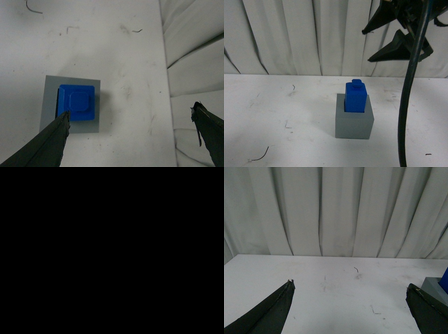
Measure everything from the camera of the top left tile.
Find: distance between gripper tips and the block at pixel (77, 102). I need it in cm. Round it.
around 9 cm
